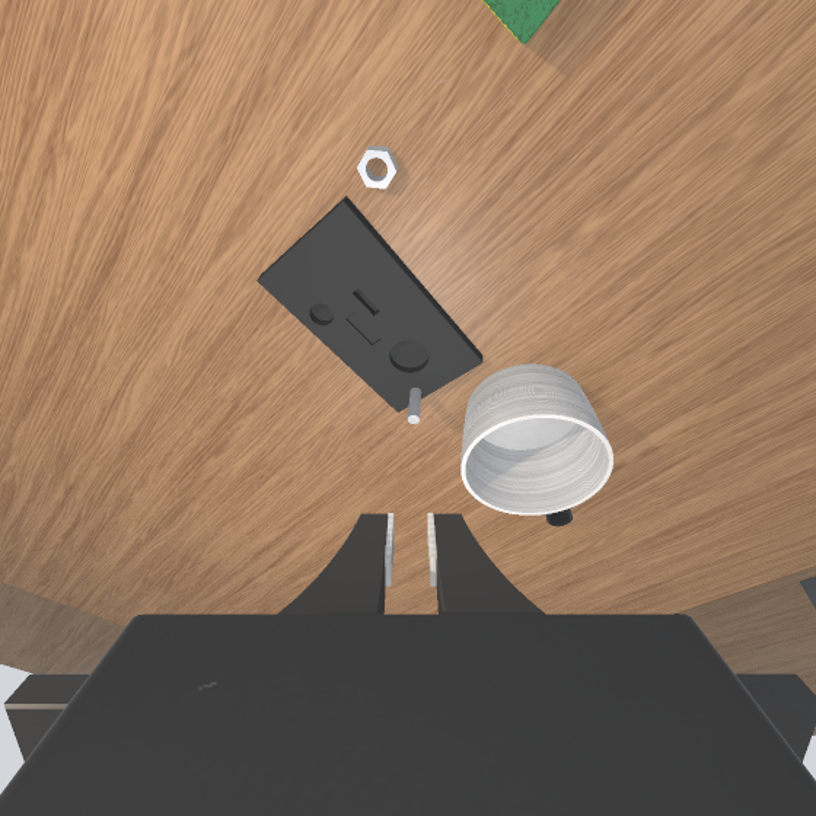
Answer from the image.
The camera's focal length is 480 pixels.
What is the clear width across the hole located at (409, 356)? 0.04 m
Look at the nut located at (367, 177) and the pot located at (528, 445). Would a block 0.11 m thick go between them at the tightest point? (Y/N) Y
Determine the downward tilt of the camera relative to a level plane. 49°
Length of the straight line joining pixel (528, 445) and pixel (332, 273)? 0.29 m
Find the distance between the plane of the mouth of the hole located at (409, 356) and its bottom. 0.01 m
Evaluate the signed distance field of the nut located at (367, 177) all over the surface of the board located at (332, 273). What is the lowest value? 0.02 m
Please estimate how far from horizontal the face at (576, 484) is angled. 86°
